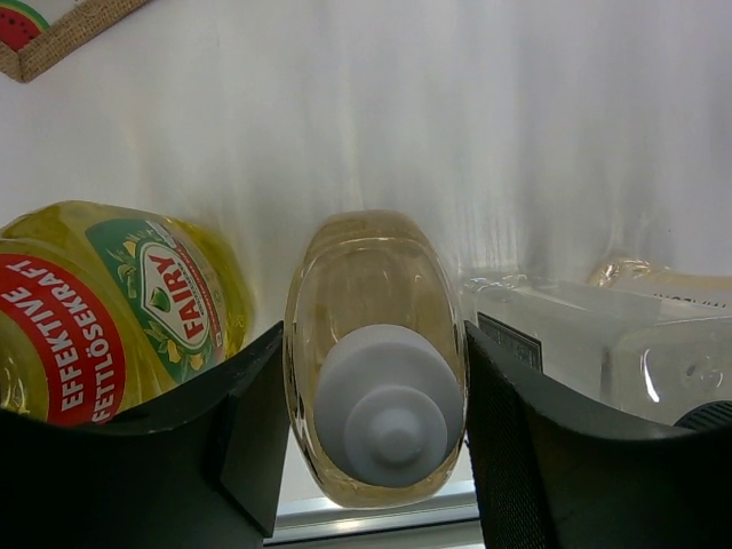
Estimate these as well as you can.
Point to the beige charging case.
I don't see any beige charging case in this image.
